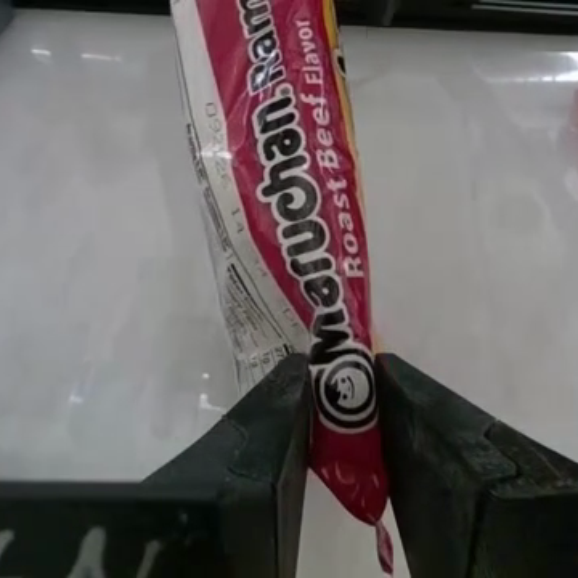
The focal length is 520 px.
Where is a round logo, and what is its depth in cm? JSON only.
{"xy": [342, 382], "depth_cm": 9.6}
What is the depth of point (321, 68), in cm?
10.9
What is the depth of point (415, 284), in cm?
22.4
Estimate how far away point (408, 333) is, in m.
0.207
